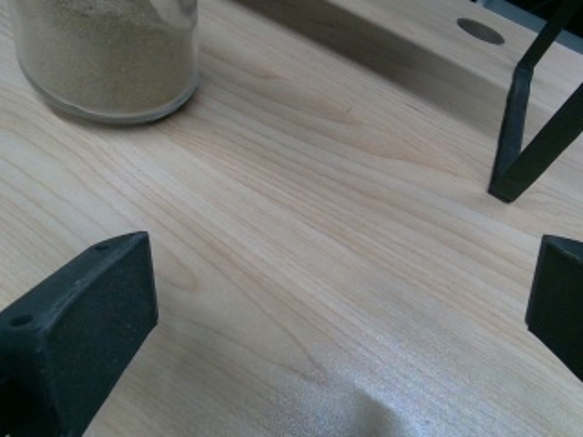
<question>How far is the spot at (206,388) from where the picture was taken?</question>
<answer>116 mm.</answer>
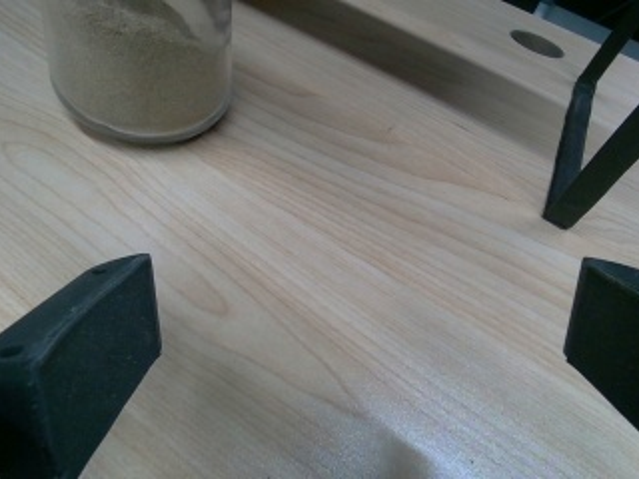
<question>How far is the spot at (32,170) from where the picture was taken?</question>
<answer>165 mm.</answer>
